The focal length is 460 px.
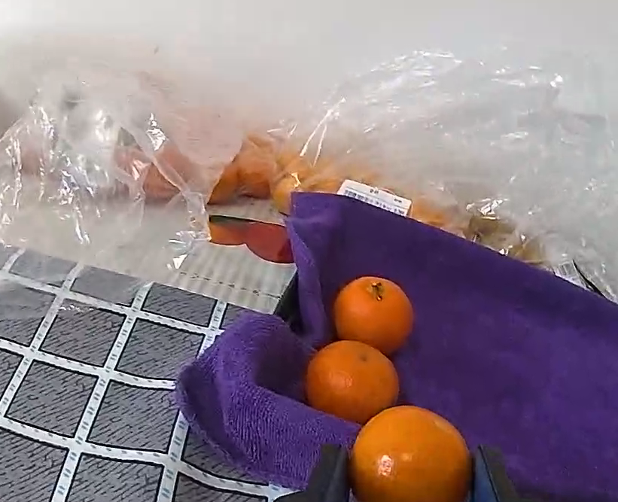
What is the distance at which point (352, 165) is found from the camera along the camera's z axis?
37.6 cm

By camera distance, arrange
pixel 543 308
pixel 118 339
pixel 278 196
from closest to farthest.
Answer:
1. pixel 118 339
2. pixel 543 308
3. pixel 278 196

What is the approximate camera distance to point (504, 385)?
0.781ft

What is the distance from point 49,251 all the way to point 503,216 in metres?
0.351

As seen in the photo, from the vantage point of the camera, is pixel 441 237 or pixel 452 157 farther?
pixel 452 157

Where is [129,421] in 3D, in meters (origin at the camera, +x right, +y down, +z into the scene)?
(-0.077, 0.065, 0.172)

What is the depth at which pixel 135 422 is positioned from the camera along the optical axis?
0.561 feet

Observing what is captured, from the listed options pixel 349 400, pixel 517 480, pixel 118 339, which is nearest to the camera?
pixel 517 480

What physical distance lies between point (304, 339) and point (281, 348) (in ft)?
0.093

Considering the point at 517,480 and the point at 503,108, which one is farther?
the point at 503,108

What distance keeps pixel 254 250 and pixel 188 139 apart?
9.3cm

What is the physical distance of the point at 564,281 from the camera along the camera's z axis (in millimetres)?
311

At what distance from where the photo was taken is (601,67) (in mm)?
373

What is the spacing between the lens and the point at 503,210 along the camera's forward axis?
0.386 meters

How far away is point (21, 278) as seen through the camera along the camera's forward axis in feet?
0.716

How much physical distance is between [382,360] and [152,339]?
0.361ft

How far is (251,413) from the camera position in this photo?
6.25 inches

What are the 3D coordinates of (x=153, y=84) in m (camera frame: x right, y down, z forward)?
(-0.129, -0.135, 0.342)

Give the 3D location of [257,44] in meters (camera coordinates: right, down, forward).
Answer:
(-0.056, -0.197, 0.411)

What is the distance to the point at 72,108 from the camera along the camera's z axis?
11.41 inches

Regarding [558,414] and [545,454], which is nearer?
[545,454]

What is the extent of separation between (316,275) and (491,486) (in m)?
0.159

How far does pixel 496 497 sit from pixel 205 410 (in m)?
0.124
